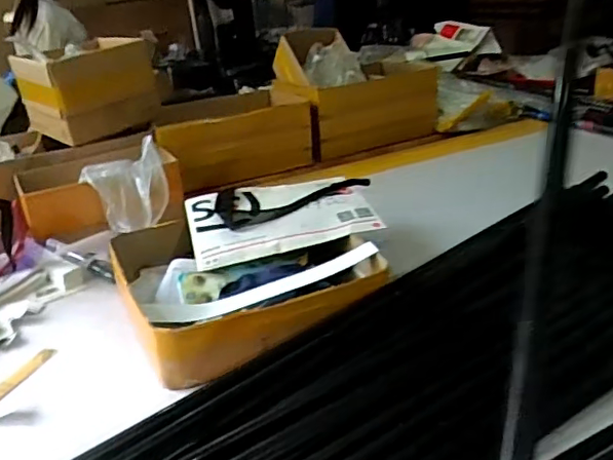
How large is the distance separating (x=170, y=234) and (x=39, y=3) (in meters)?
1.491

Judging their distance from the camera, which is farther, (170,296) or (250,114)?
(250,114)

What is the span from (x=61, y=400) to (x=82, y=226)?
1.560 ft

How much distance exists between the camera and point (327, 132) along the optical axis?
1526 mm

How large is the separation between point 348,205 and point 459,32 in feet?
5.275

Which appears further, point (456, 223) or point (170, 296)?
point (456, 223)

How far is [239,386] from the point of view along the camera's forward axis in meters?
0.656

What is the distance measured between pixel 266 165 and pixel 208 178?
157 mm

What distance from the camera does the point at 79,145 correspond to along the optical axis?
126.7 cm

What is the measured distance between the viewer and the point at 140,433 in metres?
0.580

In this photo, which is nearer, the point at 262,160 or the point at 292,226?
the point at 292,226

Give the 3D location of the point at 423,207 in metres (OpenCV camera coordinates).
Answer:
(0.266, -0.050, 1.328)

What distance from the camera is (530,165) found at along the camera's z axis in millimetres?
1416

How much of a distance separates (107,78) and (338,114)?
58.7 cm

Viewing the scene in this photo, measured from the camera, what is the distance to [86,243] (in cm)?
105.0

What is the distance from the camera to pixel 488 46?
7.515 feet

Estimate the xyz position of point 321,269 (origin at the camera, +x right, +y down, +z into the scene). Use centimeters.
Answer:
(2.3, 6.1, 89.1)

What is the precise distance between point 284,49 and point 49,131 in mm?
656

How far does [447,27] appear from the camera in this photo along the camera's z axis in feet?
7.823

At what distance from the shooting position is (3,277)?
1019mm

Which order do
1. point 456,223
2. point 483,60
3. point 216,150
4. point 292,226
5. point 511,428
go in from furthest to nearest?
point 483,60 → point 216,150 → point 456,223 → point 292,226 → point 511,428

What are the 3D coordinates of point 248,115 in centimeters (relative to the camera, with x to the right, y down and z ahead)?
(-14.5, -28.8, 144.1)

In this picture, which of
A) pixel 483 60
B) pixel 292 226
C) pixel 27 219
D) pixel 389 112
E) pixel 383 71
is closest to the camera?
pixel 292 226
